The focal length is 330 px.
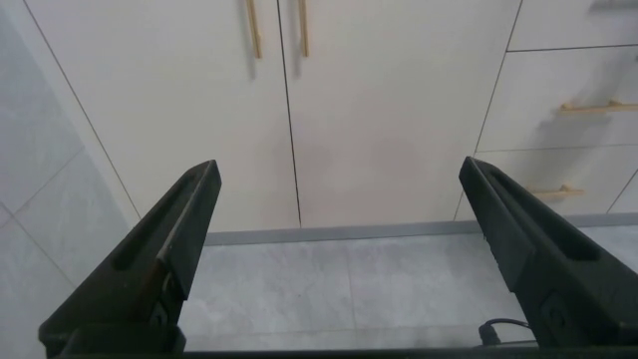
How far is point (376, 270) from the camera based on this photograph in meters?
0.907

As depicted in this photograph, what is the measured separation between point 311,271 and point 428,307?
1.048ft

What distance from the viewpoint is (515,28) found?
22.70 inches

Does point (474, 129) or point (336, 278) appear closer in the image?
point (474, 129)

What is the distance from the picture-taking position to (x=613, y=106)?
0.692m

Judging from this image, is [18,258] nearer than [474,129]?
Yes

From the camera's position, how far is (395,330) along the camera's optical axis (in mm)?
790

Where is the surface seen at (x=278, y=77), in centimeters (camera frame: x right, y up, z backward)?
(-7.3, 19.9, -61.3)

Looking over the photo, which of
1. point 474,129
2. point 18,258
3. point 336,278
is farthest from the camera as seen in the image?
point 336,278

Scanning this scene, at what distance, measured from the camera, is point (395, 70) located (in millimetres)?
614

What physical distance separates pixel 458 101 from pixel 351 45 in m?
0.252

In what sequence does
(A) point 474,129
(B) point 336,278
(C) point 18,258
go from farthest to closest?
(B) point 336,278 > (A) point 474,129 > (C) point 18,258

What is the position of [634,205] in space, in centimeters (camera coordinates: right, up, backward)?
(90.0, -6.5, -91.0)

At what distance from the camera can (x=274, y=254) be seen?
37.37 inches

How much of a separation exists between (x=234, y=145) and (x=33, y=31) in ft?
1.246

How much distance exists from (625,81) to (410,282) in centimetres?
65.4

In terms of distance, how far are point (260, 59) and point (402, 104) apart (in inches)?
11.46

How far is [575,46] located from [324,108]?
0.490 m

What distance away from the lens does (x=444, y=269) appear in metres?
0.903

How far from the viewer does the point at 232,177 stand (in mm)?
758

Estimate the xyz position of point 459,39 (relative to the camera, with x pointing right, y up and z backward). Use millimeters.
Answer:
(256, 259, -583)

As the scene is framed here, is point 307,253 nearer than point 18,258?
No

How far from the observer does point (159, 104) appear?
633 millimetres
